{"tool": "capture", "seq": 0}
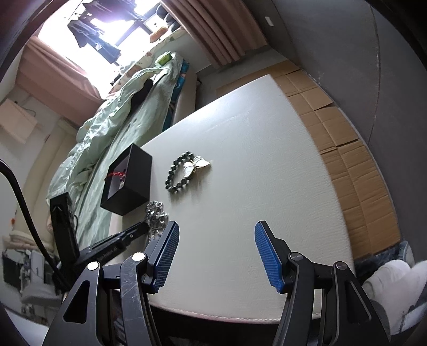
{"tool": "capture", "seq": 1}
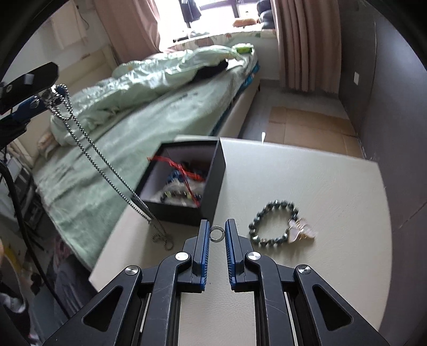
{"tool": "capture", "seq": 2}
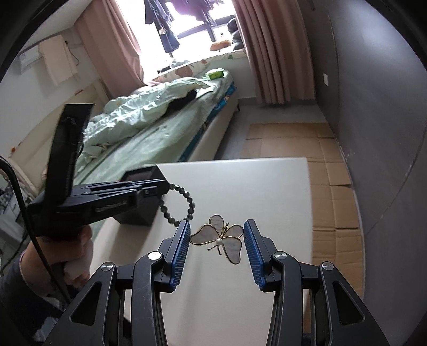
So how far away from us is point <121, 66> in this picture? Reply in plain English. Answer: Looks like 1.455 m.
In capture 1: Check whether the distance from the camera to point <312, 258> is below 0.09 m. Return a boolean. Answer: false
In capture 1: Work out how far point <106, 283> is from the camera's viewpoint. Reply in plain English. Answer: Roughly 0.181 m from the viewpoint.
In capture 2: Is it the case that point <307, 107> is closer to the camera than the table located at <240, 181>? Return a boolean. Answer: false
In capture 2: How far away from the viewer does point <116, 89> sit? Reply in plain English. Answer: 1.766 m or so.
